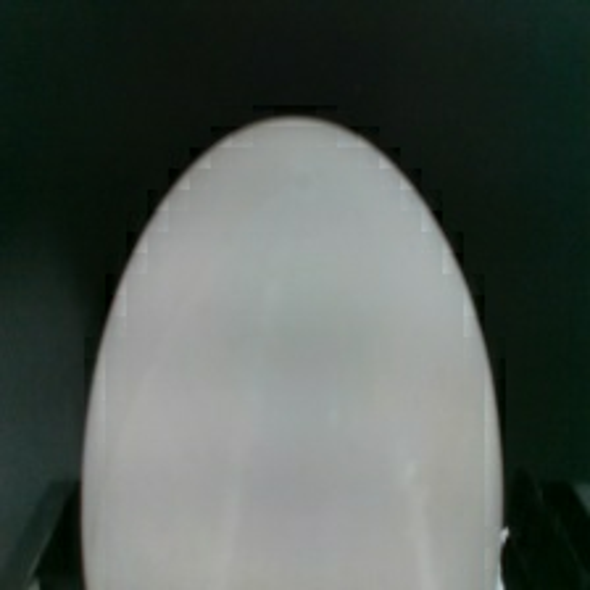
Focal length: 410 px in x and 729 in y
Please tell me the depth of the spot at (509, 404) as seen from the camera. -> 5.0 inches
How far is the spot at (504, 251) from where the picture was taken? -> 4.2 inches
Depth estimate for the spot at (64, 201), please. -> 3.0 inches
